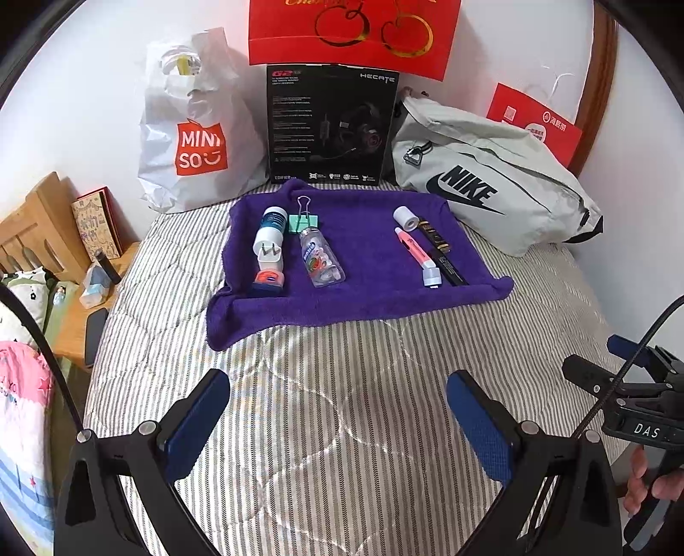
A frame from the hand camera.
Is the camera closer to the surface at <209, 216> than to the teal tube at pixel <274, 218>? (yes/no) no
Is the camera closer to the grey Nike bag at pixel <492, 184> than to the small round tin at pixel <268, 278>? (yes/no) no
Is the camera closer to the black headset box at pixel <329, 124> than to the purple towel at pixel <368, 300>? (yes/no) no
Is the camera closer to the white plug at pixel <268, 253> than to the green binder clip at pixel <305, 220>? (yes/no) yes
